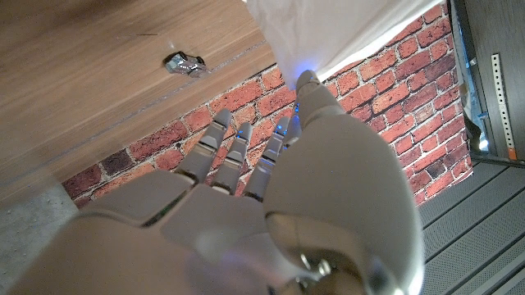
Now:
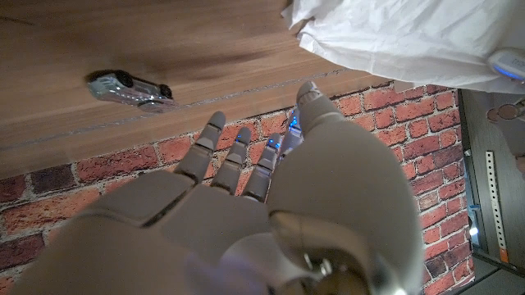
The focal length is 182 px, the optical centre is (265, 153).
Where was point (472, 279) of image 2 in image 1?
[471, 173]
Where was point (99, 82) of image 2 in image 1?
[172, 60]
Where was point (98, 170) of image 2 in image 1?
[146, 149]
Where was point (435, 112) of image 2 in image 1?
[424, 27]
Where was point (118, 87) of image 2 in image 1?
[182, 61]
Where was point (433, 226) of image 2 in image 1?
[430, 135]
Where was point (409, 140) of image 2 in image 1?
[400, 61]
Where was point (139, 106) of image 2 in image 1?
[189, 74]
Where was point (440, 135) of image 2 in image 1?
[431, 49]
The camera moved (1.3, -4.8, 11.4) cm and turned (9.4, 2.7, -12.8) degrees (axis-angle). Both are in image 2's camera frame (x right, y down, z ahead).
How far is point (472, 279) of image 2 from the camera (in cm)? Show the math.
In image 1: (471, 173)
Lens distortion: small, but non-square pixels can throw off triangulation
Depth by eye ≈ 79.9 cm
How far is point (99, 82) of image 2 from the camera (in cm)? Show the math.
In image 1: (172, 60)
Lens distortion: small, but non-square pixels can throw off triangulation
Depth by eye ≈ 13.4 cm
